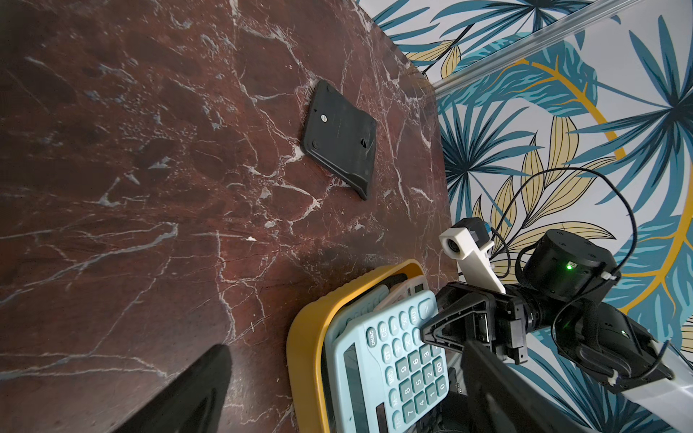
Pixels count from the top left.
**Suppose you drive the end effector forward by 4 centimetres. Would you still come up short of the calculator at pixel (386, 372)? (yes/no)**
Yes.

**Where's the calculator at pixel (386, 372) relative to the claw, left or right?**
Right.

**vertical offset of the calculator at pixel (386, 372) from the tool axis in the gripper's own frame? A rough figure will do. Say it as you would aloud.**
Down by fourteen centimetres.

